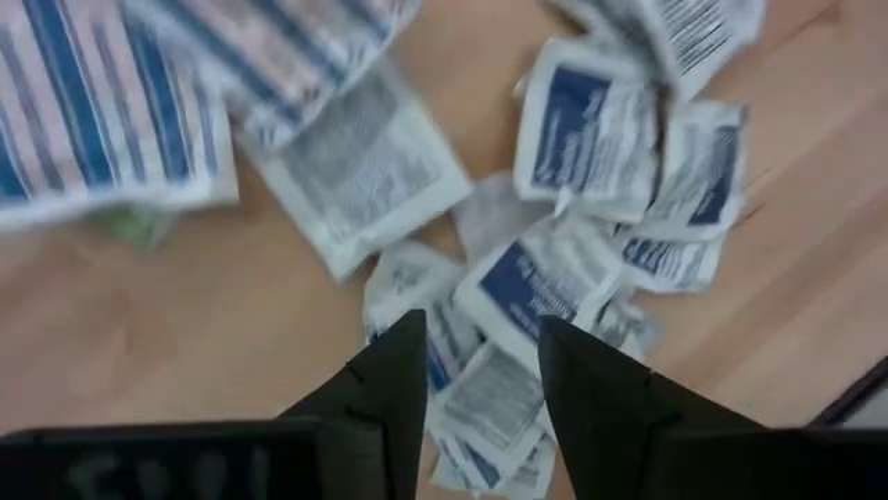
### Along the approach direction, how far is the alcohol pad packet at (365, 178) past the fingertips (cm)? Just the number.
3.5

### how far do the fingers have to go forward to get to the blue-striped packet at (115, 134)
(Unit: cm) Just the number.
1.6

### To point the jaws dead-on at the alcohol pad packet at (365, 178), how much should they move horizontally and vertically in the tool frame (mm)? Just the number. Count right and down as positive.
[-34, -31]

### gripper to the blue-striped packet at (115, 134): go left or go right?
left

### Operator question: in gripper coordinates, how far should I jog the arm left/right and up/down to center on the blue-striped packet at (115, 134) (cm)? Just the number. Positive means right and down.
[-9.2, -4.6]

